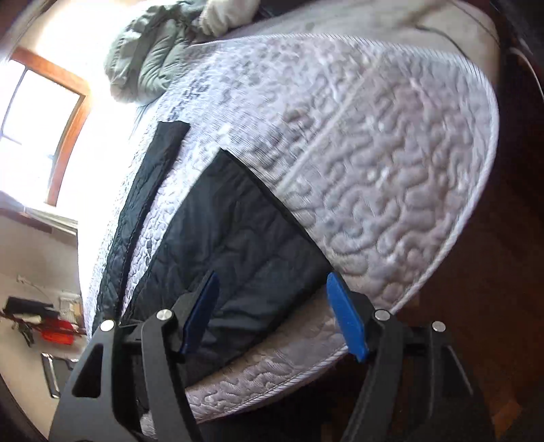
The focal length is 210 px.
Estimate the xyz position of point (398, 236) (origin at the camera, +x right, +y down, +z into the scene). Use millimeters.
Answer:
(105, 11, 153)

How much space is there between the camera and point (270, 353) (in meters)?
0.188

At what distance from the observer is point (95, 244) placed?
0.756m

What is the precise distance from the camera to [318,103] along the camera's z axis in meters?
0.218

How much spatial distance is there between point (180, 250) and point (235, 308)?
0.376ft

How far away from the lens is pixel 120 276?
1.231 ft

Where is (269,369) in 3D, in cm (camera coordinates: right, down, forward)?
(-0.4, 15.7, 18.3)

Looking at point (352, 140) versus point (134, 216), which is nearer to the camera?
point (352, 140)

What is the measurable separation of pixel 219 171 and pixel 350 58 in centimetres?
23.8

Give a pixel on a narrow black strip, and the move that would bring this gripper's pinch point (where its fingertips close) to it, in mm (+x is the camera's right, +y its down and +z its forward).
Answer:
[143,218], offset (-266, -46, 238)

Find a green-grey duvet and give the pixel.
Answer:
[150, 54]

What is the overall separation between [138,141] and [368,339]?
845 mm

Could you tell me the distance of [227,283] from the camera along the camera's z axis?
21.5 cm

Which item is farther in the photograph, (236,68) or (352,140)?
(236,68)

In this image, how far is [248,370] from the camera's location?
0.631ft

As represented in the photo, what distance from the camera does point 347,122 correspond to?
19.6 cm

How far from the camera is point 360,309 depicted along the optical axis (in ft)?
0.255

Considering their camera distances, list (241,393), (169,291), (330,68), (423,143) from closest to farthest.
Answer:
1. (423,143)
2. (241,393)
3. (330,68)
4. (169,291)

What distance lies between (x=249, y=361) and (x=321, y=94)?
32.6cm
